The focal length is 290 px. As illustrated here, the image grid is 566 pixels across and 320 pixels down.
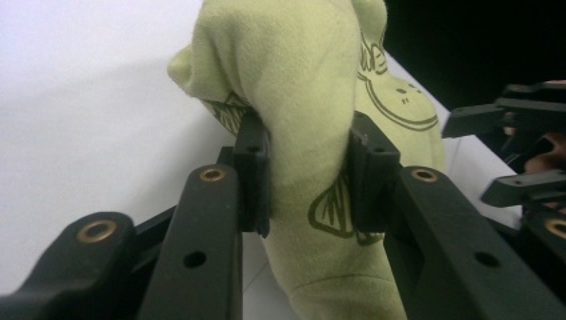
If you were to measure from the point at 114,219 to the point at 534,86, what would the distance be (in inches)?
11.51

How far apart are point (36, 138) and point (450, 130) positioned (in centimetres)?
25.9

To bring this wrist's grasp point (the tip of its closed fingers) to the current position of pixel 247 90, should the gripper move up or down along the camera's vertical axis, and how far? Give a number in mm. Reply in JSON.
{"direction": "up", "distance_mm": 19}

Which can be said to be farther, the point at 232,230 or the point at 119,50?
the point at 119,50

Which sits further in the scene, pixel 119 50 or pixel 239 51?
pixel 119 50

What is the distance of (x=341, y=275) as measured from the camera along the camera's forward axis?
0.10 metres

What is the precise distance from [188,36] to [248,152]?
7.26 inches

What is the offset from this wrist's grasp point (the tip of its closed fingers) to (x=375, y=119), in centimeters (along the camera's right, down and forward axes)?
(3.7, -1.4, 2.2)

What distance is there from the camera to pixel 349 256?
0.10m

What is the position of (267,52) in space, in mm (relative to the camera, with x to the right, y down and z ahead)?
(-5, -34, 91)

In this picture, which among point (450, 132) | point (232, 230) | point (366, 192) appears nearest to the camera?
point (232, 230)

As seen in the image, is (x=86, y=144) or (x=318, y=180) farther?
(x=86, y=144)

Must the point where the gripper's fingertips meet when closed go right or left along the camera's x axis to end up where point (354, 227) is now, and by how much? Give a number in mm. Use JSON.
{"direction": "right", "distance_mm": 20}

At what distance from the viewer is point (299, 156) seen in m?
0.09

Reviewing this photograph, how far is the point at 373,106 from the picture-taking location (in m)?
0.13

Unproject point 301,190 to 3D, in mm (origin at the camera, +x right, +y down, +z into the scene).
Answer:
(6, 10, 96)

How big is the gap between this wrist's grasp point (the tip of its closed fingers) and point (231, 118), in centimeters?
2.8

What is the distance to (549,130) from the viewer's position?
0.21m

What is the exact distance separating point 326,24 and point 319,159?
4.5 cm

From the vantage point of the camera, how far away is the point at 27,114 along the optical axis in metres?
0.14

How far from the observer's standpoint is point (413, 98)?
5.87 inches

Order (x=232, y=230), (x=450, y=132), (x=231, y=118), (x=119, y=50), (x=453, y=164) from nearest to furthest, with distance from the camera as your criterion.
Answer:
1. (x=232, y=230)
2. (x=231, y=118)
3. (x=119, y=50)
4. (x=450, y=132)
5. (x=453, y=164)

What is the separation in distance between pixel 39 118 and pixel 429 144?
19.3 centimetres

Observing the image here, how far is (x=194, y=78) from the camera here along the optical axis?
102mm

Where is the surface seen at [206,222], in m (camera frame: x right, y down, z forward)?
(-0.016, 0.013, 0.062)

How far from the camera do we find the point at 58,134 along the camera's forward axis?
0.14 meters

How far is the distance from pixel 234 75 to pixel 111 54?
0.423ft
